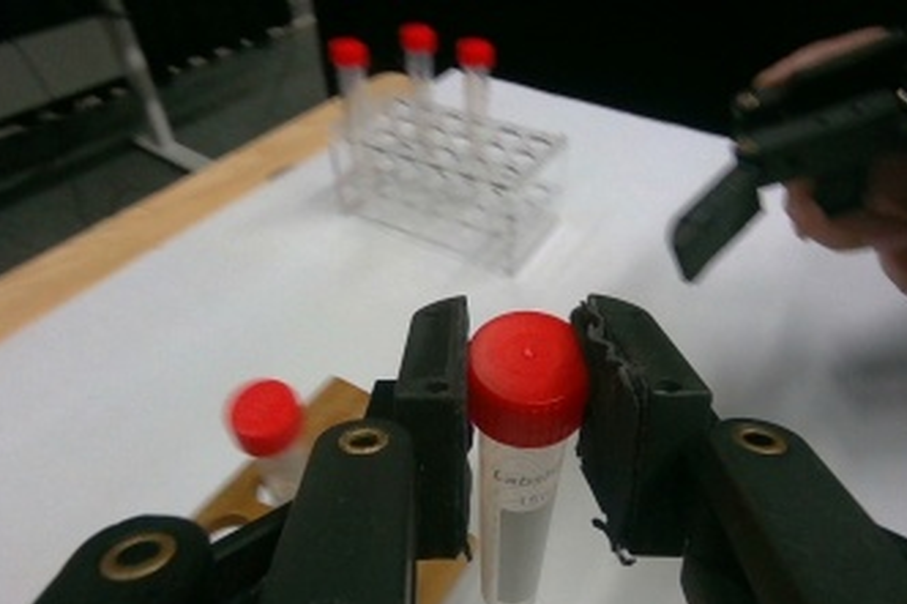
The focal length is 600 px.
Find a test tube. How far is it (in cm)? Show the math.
Location: (266, 416)
Endpoints: (246, 453), (302, 425)
Size in pixels = √((302 − 246)² + (453 − 425)²) = 63 px
Physical size ≈ 1.7 cm
Distance = focal length × physical size / size in pixels = 600 × 1.7 / 63 = 16.2 cm
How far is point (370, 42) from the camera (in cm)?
142.5
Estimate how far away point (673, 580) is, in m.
0.266
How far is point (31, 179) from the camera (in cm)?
166.8
